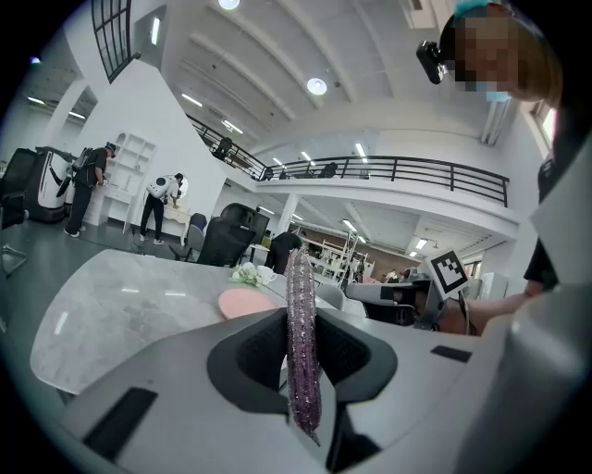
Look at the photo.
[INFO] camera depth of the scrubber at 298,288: 0.10m
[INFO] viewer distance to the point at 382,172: 2.70m
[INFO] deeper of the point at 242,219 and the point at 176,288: the point at 242,219
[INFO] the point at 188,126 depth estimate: 2.24m
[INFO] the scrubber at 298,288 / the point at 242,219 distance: 1.08m
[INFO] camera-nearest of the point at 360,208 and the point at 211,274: the point at 211,274
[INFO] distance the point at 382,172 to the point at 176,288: 3.69m
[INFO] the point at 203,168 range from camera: 2.91m
